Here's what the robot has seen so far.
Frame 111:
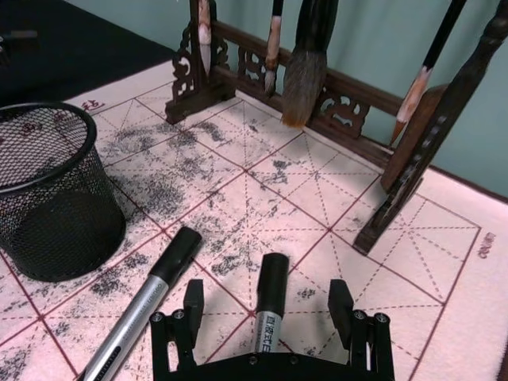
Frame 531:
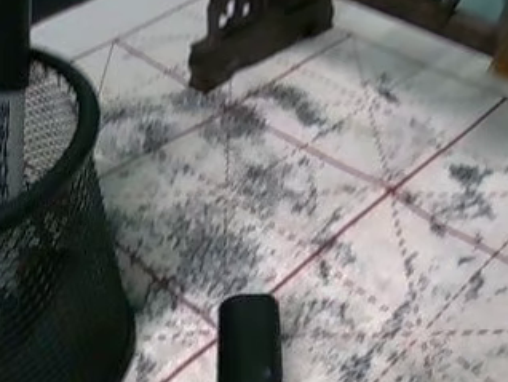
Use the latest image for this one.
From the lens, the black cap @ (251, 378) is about 16.2 centimeters away.
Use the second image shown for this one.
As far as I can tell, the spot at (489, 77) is 34.5 centimeters from the camera.
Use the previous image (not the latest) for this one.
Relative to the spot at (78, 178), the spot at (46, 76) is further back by 23.4 centimeters.
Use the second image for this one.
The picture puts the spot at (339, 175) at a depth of 28.6 centimeters.
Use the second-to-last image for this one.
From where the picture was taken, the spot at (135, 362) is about 19.3 centimeters away.
